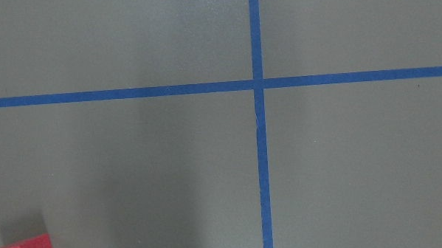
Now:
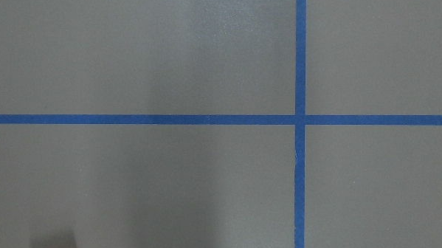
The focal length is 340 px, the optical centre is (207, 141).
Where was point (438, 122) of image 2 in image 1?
[392, 77]
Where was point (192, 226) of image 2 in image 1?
[160, 197]
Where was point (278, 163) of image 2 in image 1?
[240, 128]
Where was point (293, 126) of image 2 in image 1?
[252, 91]
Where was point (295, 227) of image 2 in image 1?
[261, 190]
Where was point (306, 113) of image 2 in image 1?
[264, 77]
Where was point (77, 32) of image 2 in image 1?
[32, 13]
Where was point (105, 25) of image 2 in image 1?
[60, 4]
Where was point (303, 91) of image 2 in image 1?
[259, 55]
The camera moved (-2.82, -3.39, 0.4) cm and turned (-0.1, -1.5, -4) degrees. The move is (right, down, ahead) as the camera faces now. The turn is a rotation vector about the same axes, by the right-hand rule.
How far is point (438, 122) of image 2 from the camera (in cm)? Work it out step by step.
In image 1: (392, 77)
Lens distortion: small
Corrected for the turn = (392, 77) rotated by (0.1, 1.5, 4) degrees = (408, 89)
Disparity in y = 89 - 122 = -33 px
Pixels from centre = 89 - 141 = -52 px
Depth = (focal length * move down - pixels from centre * move ahead) / disparity = (340 * (-3.39) - (-52) * 0.4) / (-33) = (-1152.6 - (-20.8)) / (-33) = -1131.8 / (-33) = 34.3 cm
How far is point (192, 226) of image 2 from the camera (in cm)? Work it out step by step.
In image 1: (160, 197)
Lens distortion: small
Corrected for the turn = (160, 197) rotated by (0.1, 1.5, 4) degrees = (165, 193)
Disparity in y = 193 - 226 = -33 px
Pixels from centre = 193 - 141 = 52 px
Depth = (focal length * move down - pixels from centre * move ahead) / disparity = (340 * (-3.39) - 52 * 0.4) / (-33) = (-1152.6 - 20.8) / (-33) = -1173.4 / (-33) = 35.6 cm
